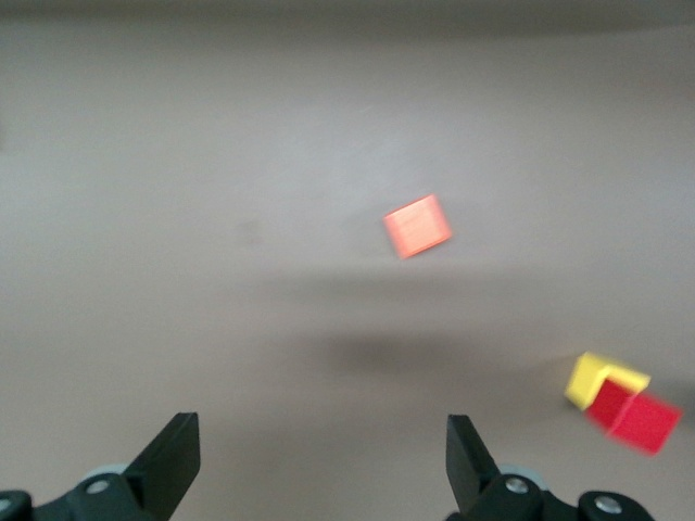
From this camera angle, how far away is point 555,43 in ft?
1.459

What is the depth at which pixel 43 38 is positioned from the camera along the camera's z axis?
0.480m

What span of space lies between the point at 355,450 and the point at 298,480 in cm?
8.6

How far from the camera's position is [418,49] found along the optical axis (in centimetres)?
45.5

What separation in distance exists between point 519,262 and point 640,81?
22.7cm

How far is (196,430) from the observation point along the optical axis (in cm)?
14.8

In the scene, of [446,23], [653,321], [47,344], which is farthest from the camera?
[47,344]

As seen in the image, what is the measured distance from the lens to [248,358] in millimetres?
520

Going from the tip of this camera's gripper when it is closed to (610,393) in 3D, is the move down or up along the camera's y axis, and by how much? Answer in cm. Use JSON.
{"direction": "down", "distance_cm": 6.7}

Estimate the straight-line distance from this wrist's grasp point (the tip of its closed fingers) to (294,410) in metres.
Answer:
0.384

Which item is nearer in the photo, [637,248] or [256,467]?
[637,248]

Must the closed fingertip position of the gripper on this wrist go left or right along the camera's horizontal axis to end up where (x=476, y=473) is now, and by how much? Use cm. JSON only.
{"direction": "right", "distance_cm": 4.5}

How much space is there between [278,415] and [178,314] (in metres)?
0.177

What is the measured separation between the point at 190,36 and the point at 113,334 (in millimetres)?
370

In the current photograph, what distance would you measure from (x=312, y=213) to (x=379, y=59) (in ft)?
0.607

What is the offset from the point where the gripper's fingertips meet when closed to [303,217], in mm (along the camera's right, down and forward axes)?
(-45, -118, 327)

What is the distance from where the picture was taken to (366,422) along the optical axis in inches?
20.48

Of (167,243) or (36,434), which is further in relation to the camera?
(36,434)

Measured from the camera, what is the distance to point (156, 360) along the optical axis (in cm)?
52.8

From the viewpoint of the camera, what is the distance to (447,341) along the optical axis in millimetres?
499

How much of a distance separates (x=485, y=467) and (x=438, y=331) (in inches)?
15.34

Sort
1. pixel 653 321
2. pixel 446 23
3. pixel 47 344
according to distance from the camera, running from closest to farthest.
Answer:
pixel 446 23, pixel 653 321, pixel 47 344

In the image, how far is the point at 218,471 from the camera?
543 mm

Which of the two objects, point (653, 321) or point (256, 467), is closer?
point (653, 321)

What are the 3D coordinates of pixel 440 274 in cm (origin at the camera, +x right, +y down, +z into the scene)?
(10.4, 1.0, 49.0)

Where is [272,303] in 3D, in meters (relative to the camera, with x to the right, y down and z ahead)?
(-0.095, 0.046, 0.509)

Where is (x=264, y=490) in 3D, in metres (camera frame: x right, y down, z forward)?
(-0.112, 0.292, 0.542)
